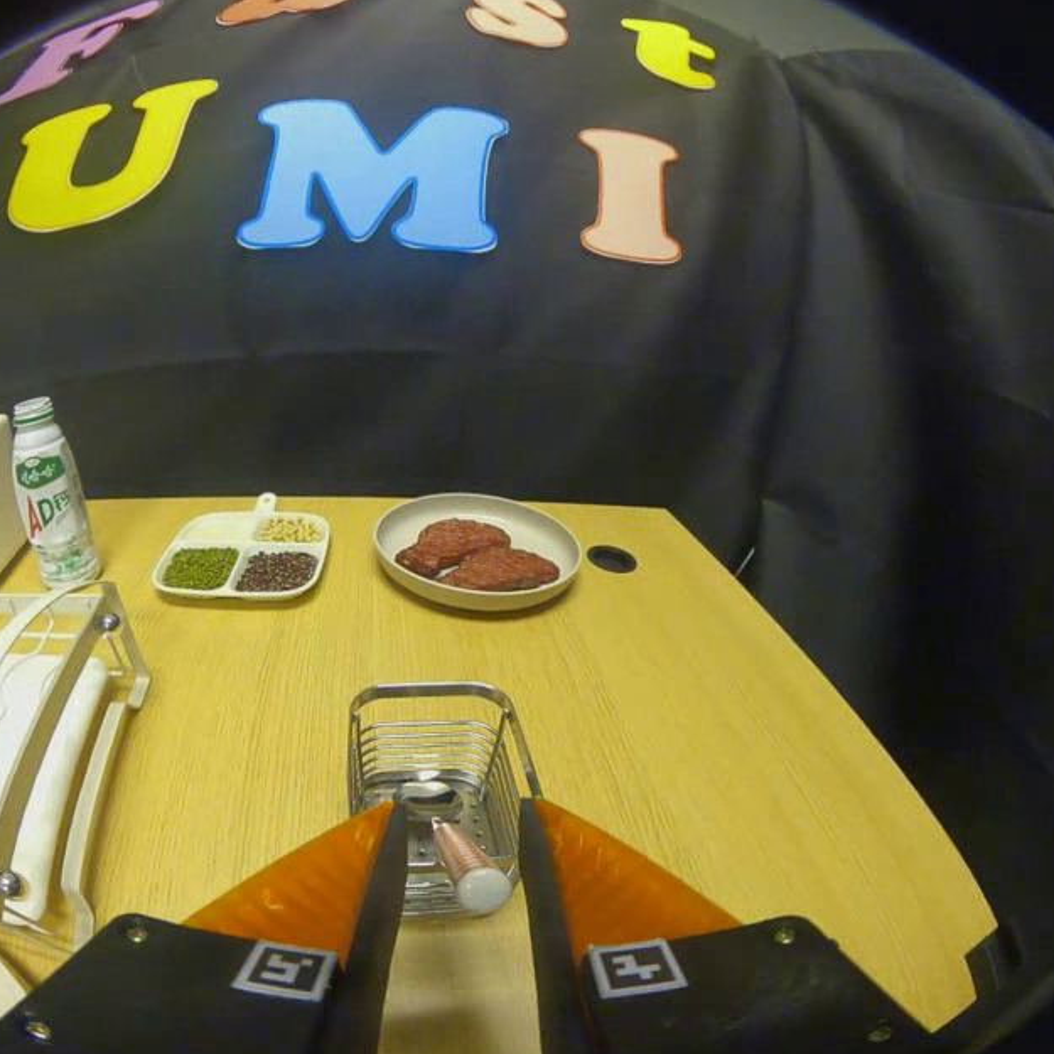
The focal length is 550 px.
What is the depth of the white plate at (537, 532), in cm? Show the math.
True size ≈ 19.0 cm
Edge pixels: (374, 535), (577, 569)
Size in pixels = sqrt((577 - 374)^2 + (569 - 535)^2) = 206 px
Distance from the camera = focal length * true size / size in pixels = 550 * 19.0 / 206 = 50.7 cm
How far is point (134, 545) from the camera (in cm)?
47.8
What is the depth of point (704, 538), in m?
0.891
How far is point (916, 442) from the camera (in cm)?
57.9
